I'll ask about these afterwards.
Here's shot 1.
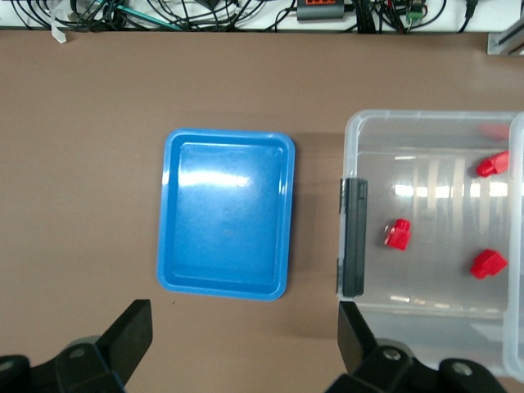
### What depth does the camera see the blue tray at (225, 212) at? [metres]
I'd say 0.666 m.

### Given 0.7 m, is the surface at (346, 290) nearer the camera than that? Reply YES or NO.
YES.

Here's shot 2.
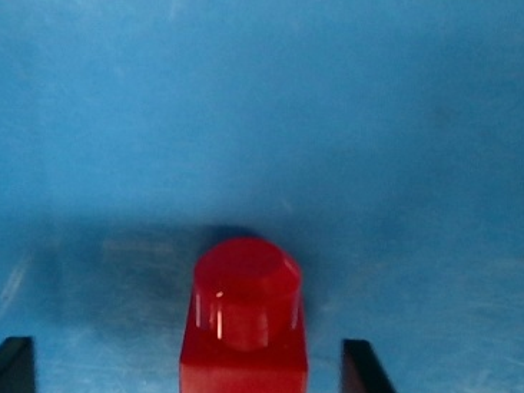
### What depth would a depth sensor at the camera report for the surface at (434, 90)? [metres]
It's about 0.135 m away.

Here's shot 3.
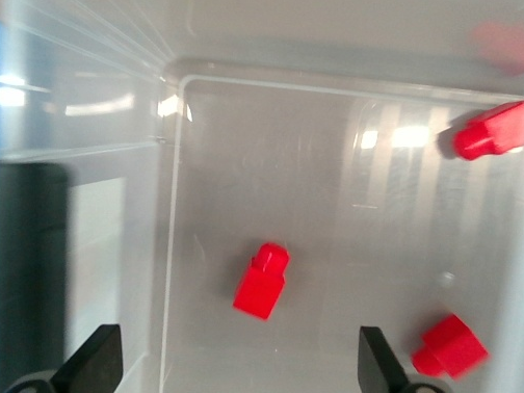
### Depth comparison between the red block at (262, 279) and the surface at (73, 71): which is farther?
The red block at (262, 279) lies farther out.

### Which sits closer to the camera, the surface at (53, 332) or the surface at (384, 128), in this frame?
The closer one is the surface at (53, 332).

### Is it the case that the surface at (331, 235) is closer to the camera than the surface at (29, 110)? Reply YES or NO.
NO.

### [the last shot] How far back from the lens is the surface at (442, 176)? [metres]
The camera is 0.346 m from the surface at (442, 176).

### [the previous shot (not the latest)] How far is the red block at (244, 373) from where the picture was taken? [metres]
Estimated at 0.138 m.

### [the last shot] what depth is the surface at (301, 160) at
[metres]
I'd estimate 0.345 m.

